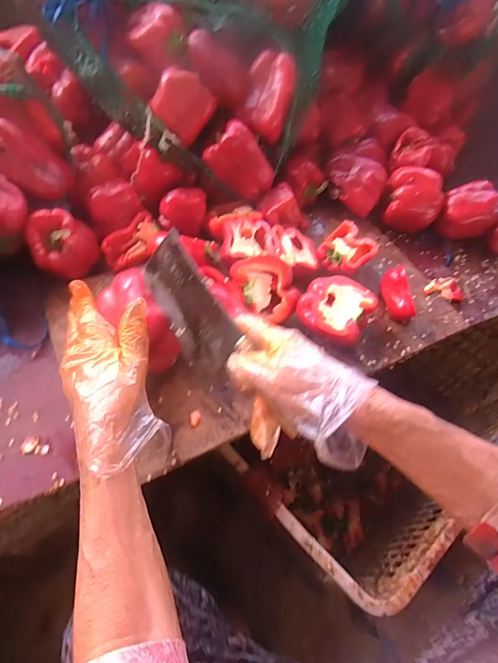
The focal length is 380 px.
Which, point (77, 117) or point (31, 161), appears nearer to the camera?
point (31, 161)

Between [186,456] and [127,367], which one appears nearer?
[127,367]

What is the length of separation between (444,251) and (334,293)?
28.8 centimetres

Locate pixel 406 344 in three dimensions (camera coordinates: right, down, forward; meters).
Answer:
(0.219, 0.018, 0.529)

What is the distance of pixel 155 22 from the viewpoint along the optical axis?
1.705ft

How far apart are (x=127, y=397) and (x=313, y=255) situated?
35.5cm

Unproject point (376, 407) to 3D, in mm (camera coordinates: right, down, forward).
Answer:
(97, 58, 289)

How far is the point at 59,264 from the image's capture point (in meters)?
0.496

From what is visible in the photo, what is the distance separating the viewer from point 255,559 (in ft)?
2.276

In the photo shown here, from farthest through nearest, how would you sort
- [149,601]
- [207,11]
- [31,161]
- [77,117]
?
[77,117] > [207,11] > [31,161] > [149,601]

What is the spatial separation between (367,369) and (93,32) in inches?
23.52

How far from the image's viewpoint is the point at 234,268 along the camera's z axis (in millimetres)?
496

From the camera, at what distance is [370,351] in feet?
1.685

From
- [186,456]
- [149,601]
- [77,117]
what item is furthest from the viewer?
[77,117]

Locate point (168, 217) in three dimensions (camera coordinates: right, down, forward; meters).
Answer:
(-0.124, -0.175, 0.582)

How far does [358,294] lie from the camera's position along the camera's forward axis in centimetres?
50.4

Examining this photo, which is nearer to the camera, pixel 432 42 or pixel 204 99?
pixel 204 99

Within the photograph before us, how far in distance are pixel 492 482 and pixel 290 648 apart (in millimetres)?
549

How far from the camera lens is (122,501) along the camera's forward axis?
29.9 centimetres

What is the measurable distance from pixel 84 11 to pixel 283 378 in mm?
576

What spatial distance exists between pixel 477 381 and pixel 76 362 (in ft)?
2.445

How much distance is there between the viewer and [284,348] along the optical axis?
31.2 centimetres

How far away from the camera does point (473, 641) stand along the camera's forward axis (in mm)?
337
